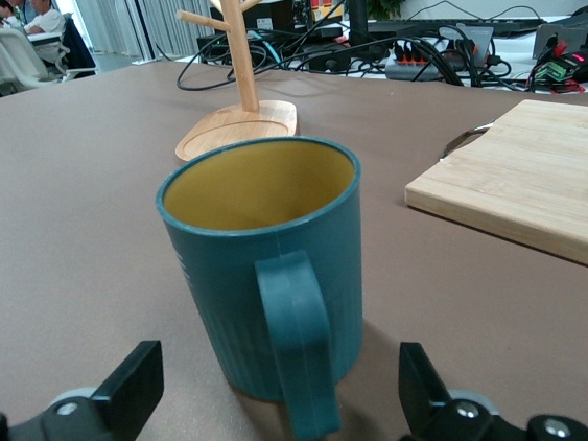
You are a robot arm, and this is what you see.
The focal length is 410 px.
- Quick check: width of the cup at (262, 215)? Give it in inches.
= 2.7
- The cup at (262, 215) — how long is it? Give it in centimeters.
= 11.9
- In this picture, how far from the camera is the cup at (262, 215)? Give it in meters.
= 0.213
